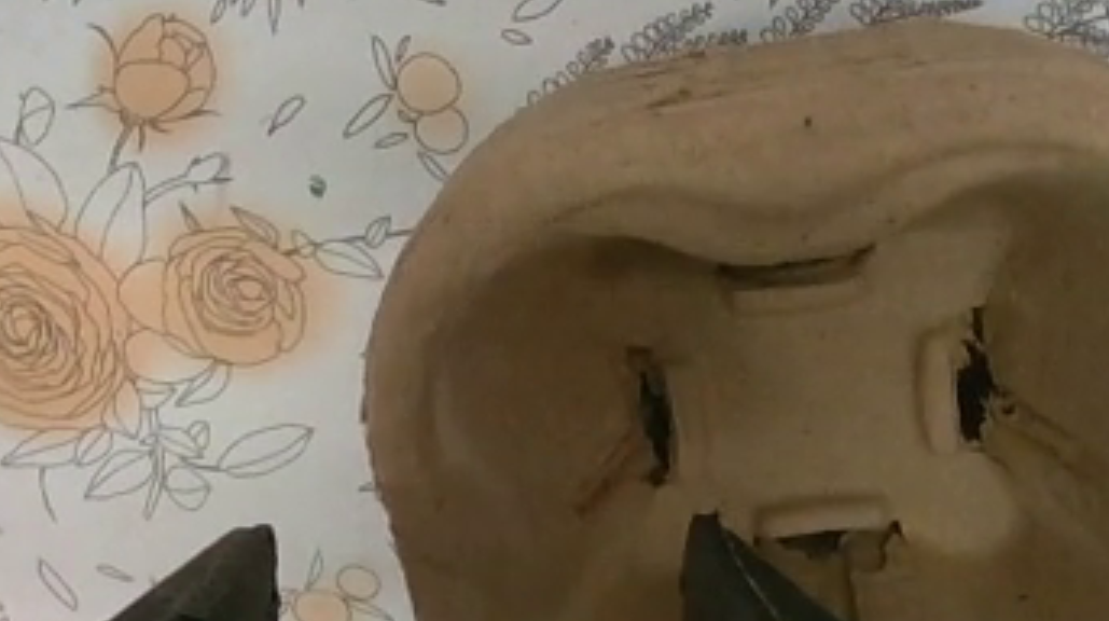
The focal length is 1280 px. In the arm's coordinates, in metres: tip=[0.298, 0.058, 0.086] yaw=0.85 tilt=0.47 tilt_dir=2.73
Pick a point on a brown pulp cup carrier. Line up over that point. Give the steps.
Brown pulp cup carrier: pixel (936, 305)
Going straight down, the gripper lands at: (486, 528)
Gap right in the image ≈ 0.056 m
Gap up in the image ≈ 0.018 m
Image right, in the arm's axes = (cos(yaw), sin(yaw)) = (cos(0.85), sin(0.85)) = (0.660, 0.751)
Image up, in the arm's axes = (-sin(yaw), cos(yaw)) = (-0.751, 0.660)
Move = gap right × image right + gap up × image up = 0.056 × (0.660, 0.751) + 0.018 × (-0.751, 0.660) = (0.023, 0.054) m
New position = tip + move = (0.298, 0.058) + (0.023, 0.054) = (0.321, 0.112) m
Length of the move = √(0.023² + 0.054²) = 0.059 m
Lined up before the move (within 0.02 m)? 0.059 ≥ 0.02, so no
